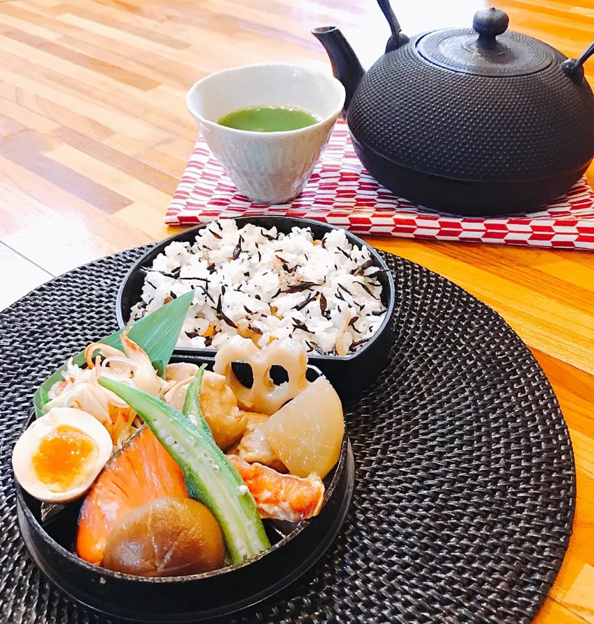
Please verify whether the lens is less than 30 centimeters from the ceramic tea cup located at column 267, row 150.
No
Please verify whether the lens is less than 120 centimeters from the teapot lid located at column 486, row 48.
Yes
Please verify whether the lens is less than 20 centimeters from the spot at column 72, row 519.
No
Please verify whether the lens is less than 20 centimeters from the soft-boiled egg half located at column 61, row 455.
No
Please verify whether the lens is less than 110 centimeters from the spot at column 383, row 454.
Yes
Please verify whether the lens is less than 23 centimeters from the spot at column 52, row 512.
No
